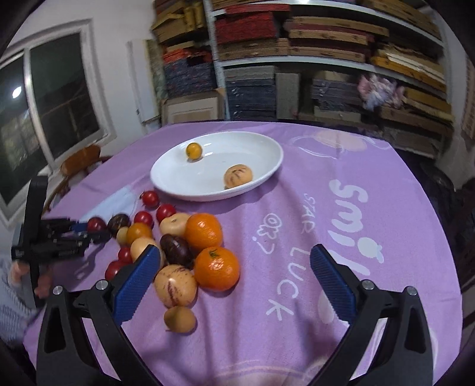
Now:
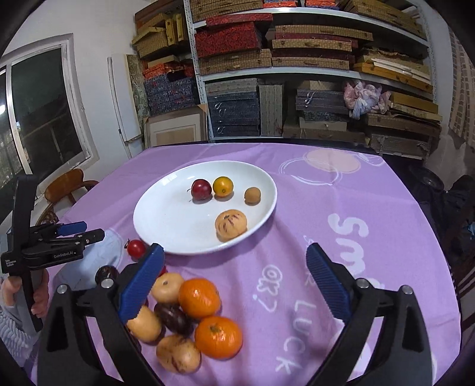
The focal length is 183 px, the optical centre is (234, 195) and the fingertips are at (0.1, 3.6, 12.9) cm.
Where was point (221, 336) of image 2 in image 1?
[219, 263]
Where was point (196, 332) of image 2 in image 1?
[196, 261]
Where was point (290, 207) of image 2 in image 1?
[295, 171]
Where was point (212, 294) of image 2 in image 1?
[216, 227]
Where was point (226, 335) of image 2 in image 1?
[224, 264]
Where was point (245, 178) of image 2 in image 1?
[254, 144]
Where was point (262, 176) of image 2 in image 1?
[270, 142]
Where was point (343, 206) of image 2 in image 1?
[345, 175]
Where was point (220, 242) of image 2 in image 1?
[227, 192]
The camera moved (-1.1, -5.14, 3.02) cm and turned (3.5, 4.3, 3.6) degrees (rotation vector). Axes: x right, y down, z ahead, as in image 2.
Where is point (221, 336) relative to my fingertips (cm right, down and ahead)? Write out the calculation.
Match in image 1: (219, 263)
Lens distortion: too large to triangulate
Depth by eye: about 12.6 cm
Right of the camera: about -1.2 cm
Down from the camera: about 12.6 cm
Offset = (right, down, depth) - fingertips = (-1.2, 12.6, 12.6) - (0.1, 3.6, 12.9) = (-1.3, 9.0, -0.3) cm
Between the fingers? no
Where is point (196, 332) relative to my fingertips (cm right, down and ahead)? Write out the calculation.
Match in image 1: (196, 261)
Lens distortion: too large to triangulate
Depth by eye: about 13.3 cm
Right of the camera: about -3.5 cm
Down from the camera: about 12.9 cm
Offset = (right, down, depth) - fingertips = (-3.5, 12.9, 13.3) - (0.1, 3.6, 12.9) = (-3.6, 9.3, 0.4) cm
Between the fingers? no
